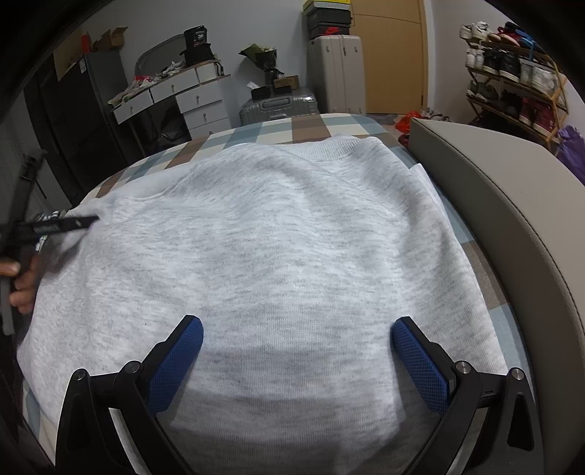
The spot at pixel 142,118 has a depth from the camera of 133.6 centimetres.
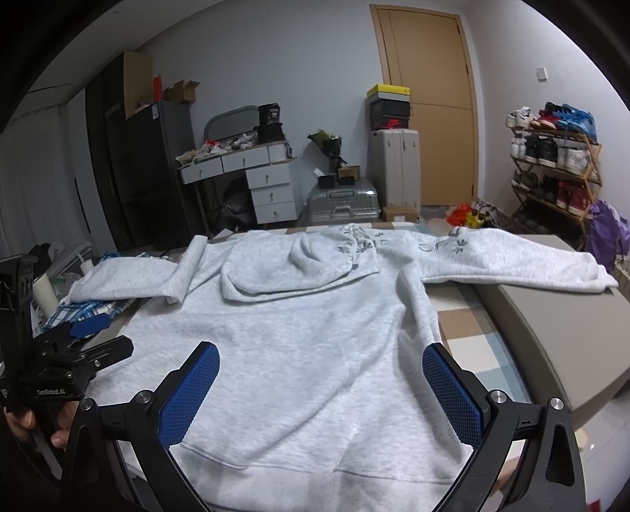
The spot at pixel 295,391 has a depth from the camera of 22.2 centimetres.
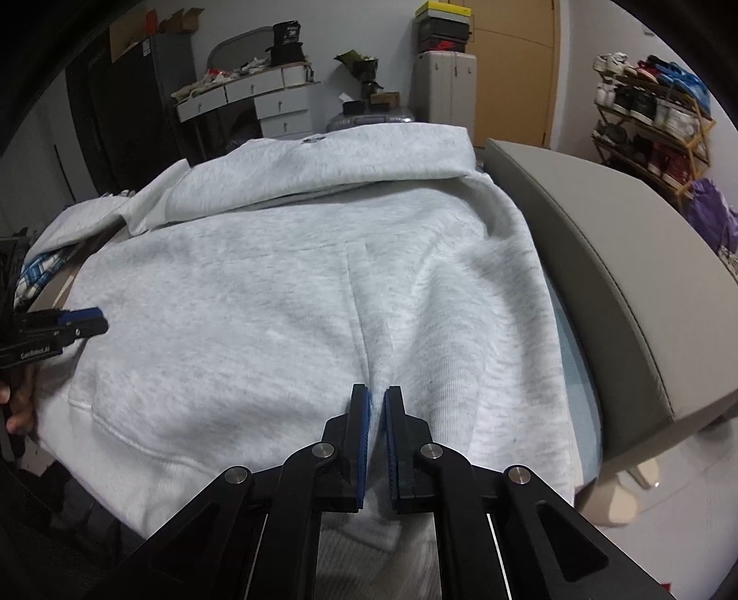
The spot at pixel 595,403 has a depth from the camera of 12.9 centimetres.
